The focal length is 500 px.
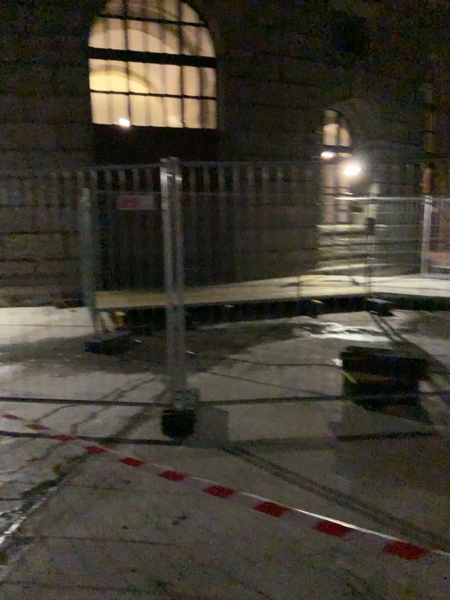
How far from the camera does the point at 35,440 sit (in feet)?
11.4

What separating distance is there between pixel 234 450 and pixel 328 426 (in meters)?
0.75

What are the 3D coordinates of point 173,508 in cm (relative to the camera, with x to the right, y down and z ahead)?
(-26, 111, 258)

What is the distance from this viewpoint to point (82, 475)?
296 centimetres

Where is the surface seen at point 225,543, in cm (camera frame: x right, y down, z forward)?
(0, 114, 227)

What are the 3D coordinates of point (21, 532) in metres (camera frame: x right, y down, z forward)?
(-0.98, 1.15, 2.41)

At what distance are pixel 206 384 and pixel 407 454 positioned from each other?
76.1 inches

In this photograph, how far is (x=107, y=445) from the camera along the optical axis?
335cm

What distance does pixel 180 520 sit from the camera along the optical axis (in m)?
2.47

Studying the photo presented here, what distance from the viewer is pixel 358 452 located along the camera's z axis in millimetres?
3170

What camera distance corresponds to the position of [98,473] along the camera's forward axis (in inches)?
117

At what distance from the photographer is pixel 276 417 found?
12.4ft

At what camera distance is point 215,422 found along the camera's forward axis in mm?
3758

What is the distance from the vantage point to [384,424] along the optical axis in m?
3.57
